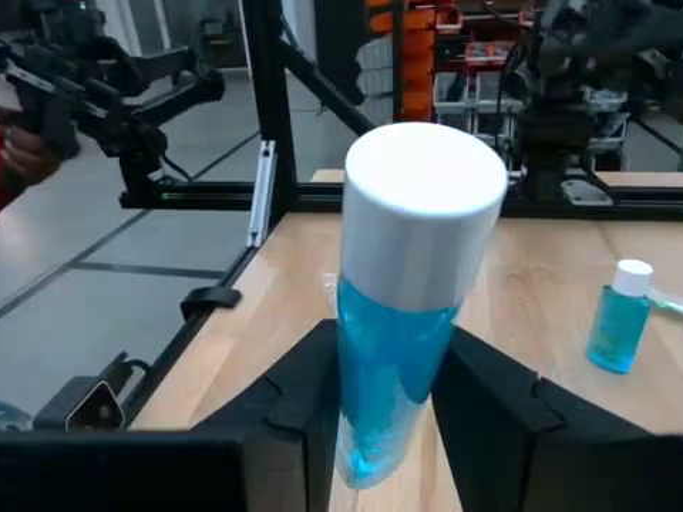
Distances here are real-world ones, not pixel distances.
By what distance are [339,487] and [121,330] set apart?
177.4 cm

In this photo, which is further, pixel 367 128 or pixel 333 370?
pixel 367 128

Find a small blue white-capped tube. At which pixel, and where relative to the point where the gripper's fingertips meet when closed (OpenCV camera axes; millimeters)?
(404, 299), offset (0, -13, -43)

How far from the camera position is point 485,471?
0.239 ft

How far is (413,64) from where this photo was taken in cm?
232.8

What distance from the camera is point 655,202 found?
58.7 cm

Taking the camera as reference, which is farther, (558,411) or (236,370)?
(236,370)

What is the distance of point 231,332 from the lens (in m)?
0.444

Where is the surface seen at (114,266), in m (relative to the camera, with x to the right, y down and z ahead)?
(-1.145, 0.054, 2.302)

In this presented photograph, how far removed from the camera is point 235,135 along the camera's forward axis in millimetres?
3646

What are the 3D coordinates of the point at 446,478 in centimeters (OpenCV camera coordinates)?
(6.8, 14.4, 29.6)

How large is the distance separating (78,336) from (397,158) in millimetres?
2079

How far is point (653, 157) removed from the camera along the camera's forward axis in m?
2.740

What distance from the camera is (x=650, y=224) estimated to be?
57.5cm

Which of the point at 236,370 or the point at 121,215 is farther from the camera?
the point at 121,215

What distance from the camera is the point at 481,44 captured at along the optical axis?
2069mm

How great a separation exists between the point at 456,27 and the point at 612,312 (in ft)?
6.605

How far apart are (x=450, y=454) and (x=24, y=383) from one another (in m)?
1.942
